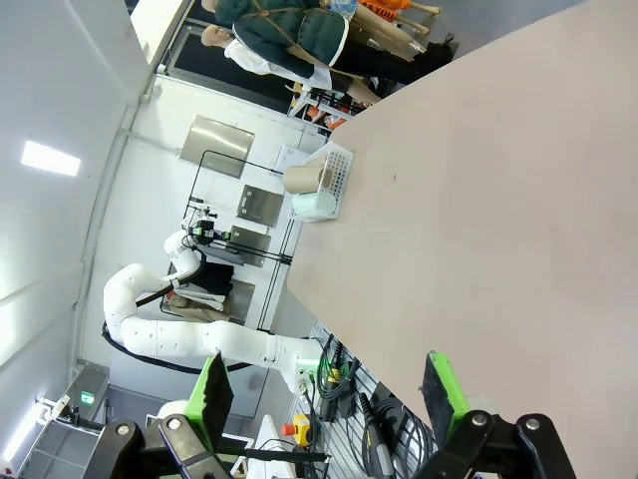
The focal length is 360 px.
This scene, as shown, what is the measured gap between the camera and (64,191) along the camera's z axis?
2.593 m

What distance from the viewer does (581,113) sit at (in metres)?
0.312

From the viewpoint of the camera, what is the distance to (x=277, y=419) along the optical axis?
3.382 metres

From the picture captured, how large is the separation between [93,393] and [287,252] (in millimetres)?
2993

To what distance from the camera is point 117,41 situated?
2504mm

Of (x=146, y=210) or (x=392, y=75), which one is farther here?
(x=146, y=210)

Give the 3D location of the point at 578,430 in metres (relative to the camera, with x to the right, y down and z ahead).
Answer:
(0.231, 0.159, 0.237)

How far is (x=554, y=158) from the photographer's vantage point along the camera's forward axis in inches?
13.63

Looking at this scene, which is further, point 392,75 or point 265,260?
point 265,260

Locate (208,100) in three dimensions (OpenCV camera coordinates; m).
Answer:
(-1.348, -1.840, 3.981)

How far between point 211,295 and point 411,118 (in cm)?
352.2

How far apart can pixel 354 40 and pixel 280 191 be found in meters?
2.435

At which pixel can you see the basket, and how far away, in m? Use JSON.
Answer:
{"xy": [341, 173], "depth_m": 0.972}

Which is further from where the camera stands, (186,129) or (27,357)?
(186,129)

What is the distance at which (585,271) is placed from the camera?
28.3 cm

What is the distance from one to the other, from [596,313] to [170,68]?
186.94 inches

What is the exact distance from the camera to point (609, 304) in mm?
249

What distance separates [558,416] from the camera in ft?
0.864
